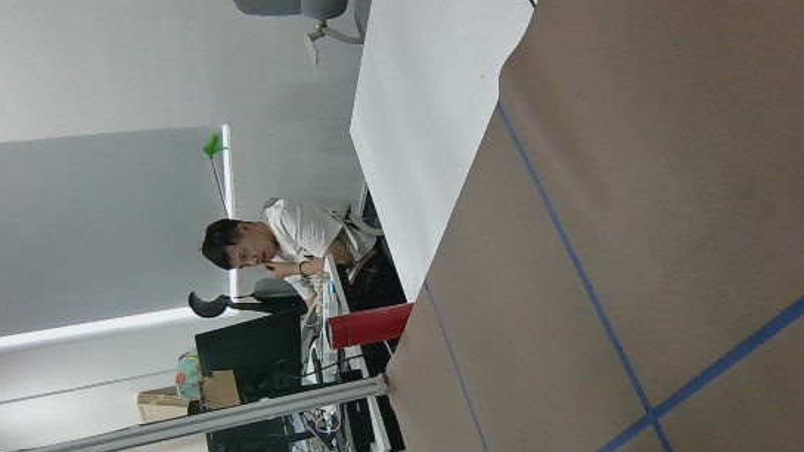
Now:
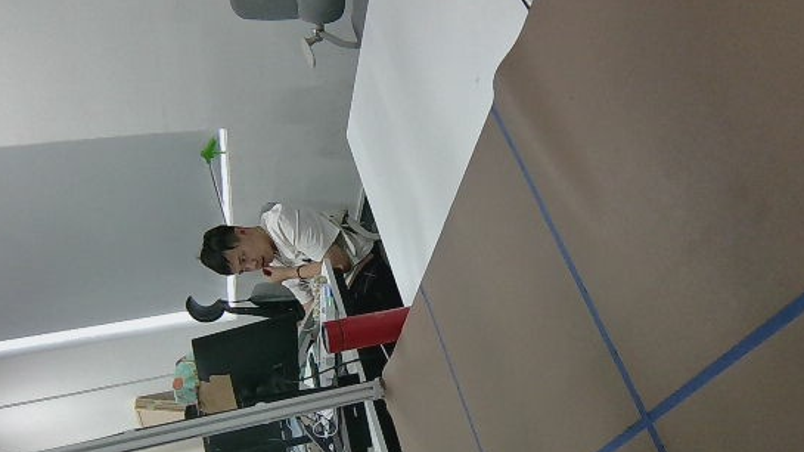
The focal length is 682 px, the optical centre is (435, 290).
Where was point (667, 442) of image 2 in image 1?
[672, 438]
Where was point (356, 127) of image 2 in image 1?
[359, 124]
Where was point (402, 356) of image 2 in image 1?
[405, 352]
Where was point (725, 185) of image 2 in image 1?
[731, 183]
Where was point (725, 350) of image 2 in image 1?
[730, 348]
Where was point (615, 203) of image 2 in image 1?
[621, 200]
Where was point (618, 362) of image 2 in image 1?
[624, 359]
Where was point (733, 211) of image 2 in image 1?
[740, 209]
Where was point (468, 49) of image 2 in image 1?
[472, 46]
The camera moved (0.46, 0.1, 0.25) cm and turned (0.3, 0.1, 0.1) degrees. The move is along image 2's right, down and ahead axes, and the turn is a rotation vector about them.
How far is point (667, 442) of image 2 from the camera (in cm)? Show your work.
Same point in image 1: (672, 438)
Lens distortion: small
Without the rotation = (672, 438) rotated by (-0.3, -0.1, -0.1) degrees = (671, 441)
Shift in x = 671 - 667 = 4 px, too small to triangulate
Depth ≈ 60.1 cm
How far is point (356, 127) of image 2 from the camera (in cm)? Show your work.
Same point in image 1: (359, 124)
Lens distortion: small
Without the rotation = (359, 124) rotated by (-0.3, -0.1, -0.1) degrees = (358, 128)
Shift in x = 358 - 356 = 2 px, too small to triangulate
Depth ≈ 169.0 cm
